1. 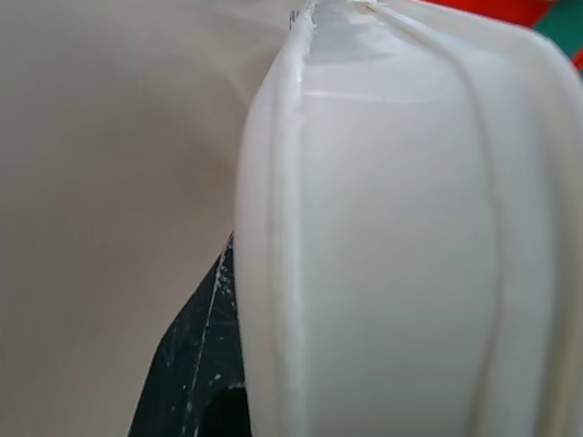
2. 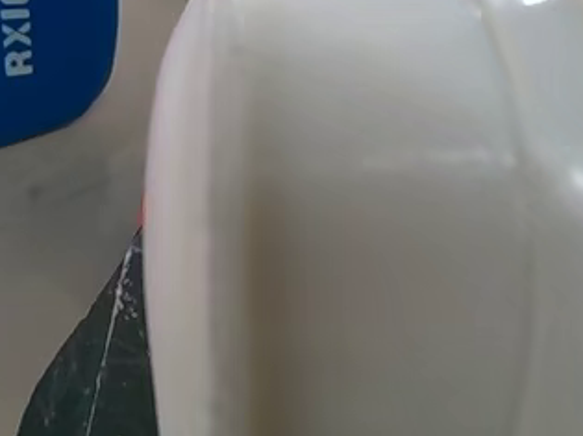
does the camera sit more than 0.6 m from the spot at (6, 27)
No.
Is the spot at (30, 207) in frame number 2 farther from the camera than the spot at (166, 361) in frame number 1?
Yes.
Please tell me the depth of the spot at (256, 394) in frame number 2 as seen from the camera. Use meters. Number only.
0.064
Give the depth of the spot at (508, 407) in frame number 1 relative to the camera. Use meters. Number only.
0.065
